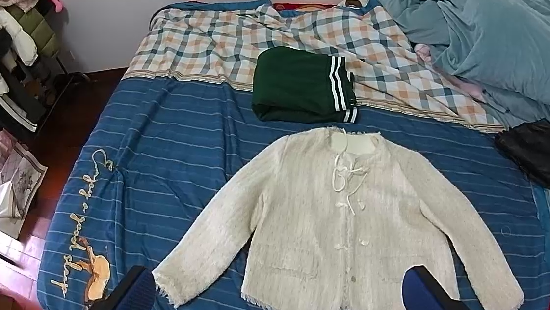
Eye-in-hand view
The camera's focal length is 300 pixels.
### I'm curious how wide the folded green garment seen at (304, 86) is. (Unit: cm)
Maybe 30.8 cm.

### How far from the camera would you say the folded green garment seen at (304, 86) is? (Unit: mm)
854 mm, roughly.

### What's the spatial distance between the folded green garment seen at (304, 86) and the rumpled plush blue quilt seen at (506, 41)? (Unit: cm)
67.4 cm or so.

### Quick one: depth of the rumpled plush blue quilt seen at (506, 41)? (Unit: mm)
The rumpled plush blue quilt seen at (506, 41) sits about 663 mm away.

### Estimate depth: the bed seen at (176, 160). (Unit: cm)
It's 81.6 cm away.

